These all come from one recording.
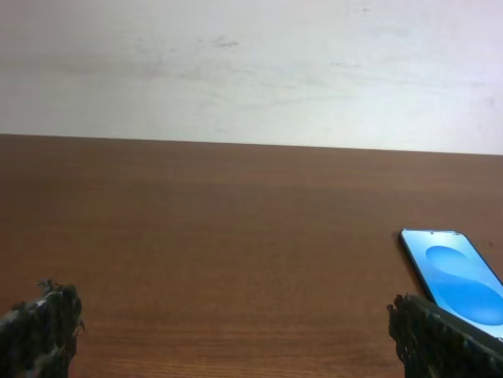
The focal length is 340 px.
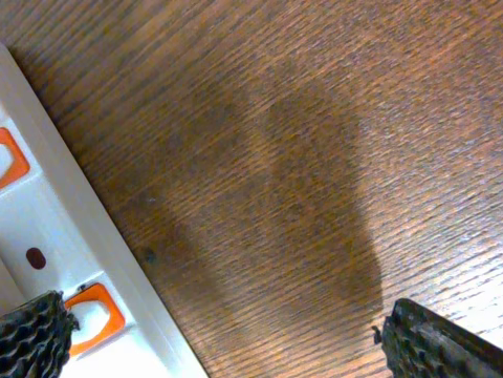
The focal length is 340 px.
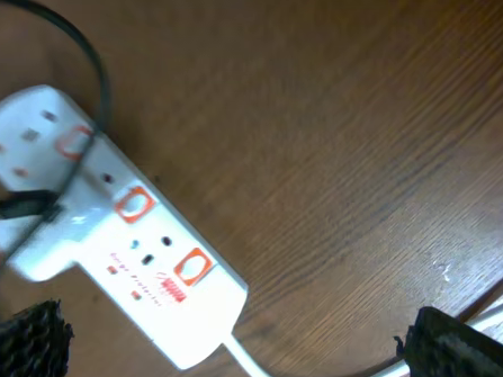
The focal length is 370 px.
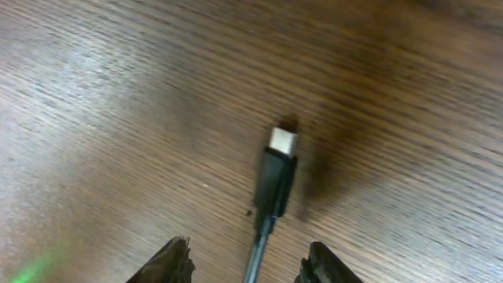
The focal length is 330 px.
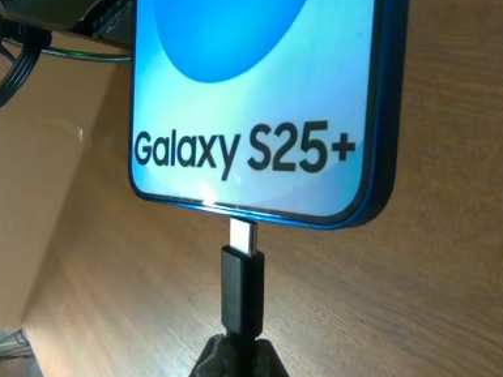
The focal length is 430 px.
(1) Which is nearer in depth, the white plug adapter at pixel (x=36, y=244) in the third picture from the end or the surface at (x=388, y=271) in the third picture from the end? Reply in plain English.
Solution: The white plug adapter at pixel (x=36, y=244) in the third picture from the end.
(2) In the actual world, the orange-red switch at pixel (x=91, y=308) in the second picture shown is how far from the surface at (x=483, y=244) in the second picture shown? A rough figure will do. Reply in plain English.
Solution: approx 11 cm
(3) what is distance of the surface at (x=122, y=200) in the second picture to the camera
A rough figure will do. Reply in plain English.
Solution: Roughly 12 cm.
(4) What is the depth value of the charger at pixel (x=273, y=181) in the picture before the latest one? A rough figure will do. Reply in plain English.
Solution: The depth is 10 cm.
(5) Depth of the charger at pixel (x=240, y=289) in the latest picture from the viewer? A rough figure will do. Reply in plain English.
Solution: Roughly 9 cm from the viewpoint.
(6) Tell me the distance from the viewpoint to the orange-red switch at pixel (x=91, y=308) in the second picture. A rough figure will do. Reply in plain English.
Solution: 10 cm.
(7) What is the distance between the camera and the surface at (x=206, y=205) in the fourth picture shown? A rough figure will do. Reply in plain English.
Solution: 12 cm, roughly.
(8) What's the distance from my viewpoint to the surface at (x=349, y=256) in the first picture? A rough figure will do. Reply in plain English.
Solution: I'd say 37 cm.
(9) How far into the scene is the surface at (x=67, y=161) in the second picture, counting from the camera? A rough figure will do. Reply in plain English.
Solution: Close to 11 cm.
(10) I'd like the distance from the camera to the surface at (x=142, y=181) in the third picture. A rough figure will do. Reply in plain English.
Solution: It's about 23 cm away.
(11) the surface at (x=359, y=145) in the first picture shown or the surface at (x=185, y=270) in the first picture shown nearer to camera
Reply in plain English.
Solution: The surface at (x=185, y=270) in the first picture shown, it seems.
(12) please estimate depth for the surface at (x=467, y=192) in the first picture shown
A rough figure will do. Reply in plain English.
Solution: Roughly 51 cm.
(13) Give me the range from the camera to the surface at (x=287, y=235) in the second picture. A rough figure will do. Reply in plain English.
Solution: It's about 11 cm away.
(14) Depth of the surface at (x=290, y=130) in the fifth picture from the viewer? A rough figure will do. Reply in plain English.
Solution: Estimated at 8 cm.
